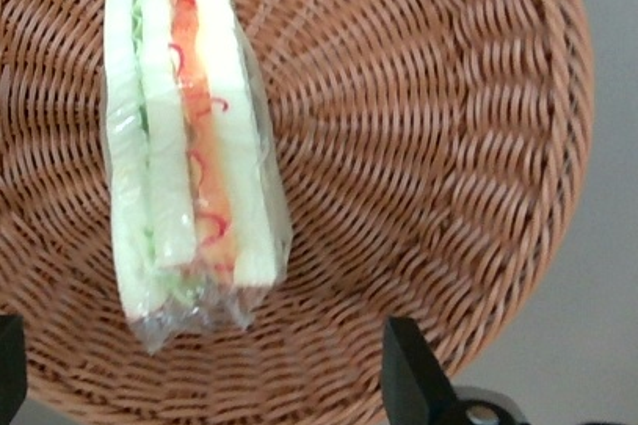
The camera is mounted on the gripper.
Question: The sandwich is where the basket located at <422, 61> has to end up. Which way does it move, left or right?
Answer: left

Question: Does a forward translation of 2 cm carry the gripper's fingertips past the point level with the sandwich? Yes or no?
Answer: no

Question: In the frame, which way do you look from the sandwich to find the basket located at <422, 61>: down or up?
Answer: up

